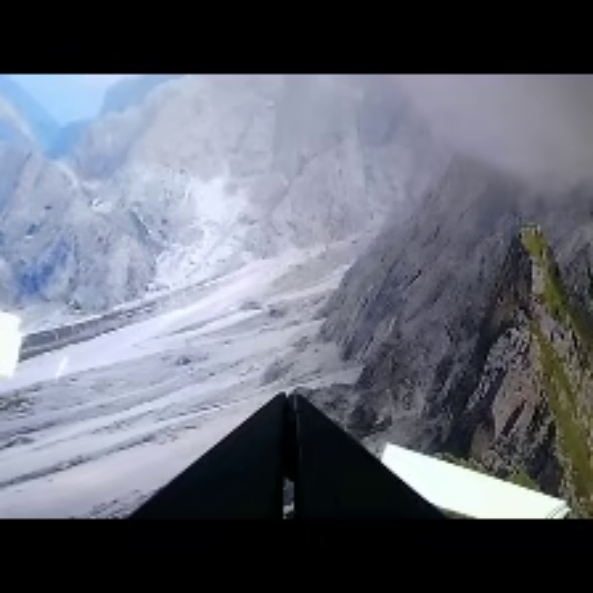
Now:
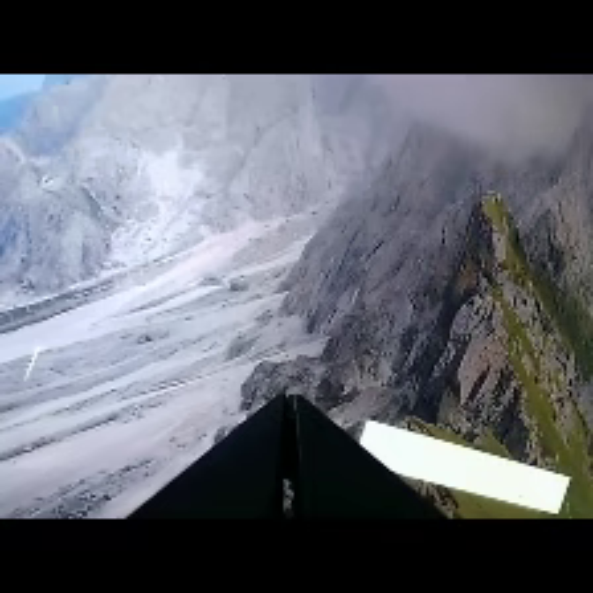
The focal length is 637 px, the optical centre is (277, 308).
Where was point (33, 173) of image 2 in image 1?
[84, 196]
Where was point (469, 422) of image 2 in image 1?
[502, 458]
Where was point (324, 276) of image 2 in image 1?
[361, 304]
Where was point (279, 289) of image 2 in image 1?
[317, 316]
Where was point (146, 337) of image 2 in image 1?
[186, 359]
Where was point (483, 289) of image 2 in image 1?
[520, 322]
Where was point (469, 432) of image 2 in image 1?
[502, 469]
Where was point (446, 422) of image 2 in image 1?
[478, 457]
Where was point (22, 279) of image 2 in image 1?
[69, 298]
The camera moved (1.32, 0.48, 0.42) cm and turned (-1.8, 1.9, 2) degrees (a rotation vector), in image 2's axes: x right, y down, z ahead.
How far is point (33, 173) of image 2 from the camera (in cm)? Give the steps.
In image 1: (84, 196)
Lens distortion: small
Without the rotation = (84, 196) rotated by (1.8, -1.9, -2) degrees = (55, 181)
Disparity in x = 55 − 33 = 22 px
Pixels from centre = 55 − 277 = -222 px
Depth = (focal length × move right − pixels from centre × move ahead) ÷ disparity = (637 × 1.32 − (-222) × 0.42) ÷ 22 = (840.84 − (-93.24)) ÷ 22 = 934.08 ÷ 22 = 42.5 cm
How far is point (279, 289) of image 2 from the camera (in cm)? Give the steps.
In image 1: (317, 316)
Lens distortion: small
Without the rotation = (317, 316) rotated by (1.8, -1.9, -2) degrees = (296, 295)
Disparity in x = 296 − 279 = 17 px
Pixels from centre = 296 − 277 = 19 px
Depth = (focal length × move right − pixels from centre × move ahead) ÷ disparity = (637 × 1.32 − 19 × 0.42) ÷ 17 = (840.84 − 7.98) ÷ 17 = 832.86 ÷ 17 = 49.0 cm
